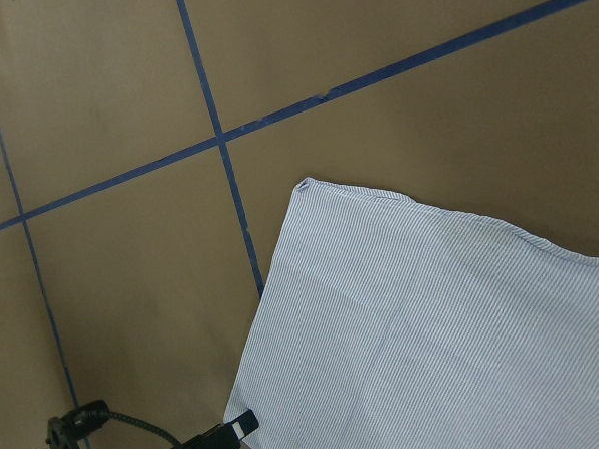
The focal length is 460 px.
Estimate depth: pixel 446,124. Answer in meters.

That's 0.388 meters.

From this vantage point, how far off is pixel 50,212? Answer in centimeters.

About 66.5 centimeters.

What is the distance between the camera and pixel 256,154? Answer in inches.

About 19.0 inches from the camera.

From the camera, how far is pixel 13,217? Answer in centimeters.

Somewhere near 71.2 centimeters.

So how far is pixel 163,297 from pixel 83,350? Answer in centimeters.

It's about 19.3 centimeters.

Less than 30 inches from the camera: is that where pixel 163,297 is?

Yes.

